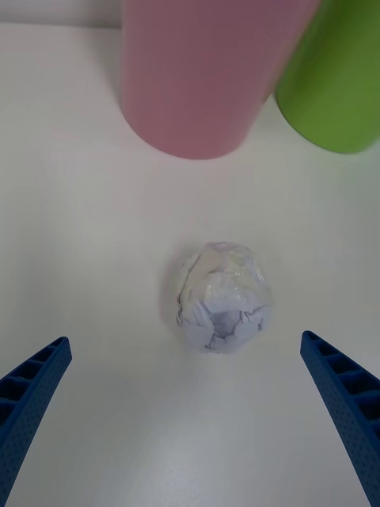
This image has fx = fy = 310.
<question>Could you tell me whether the trash would fit into a gap 20 cm wide? Reply YES or NO.</question>
<answer>YES.</answer>
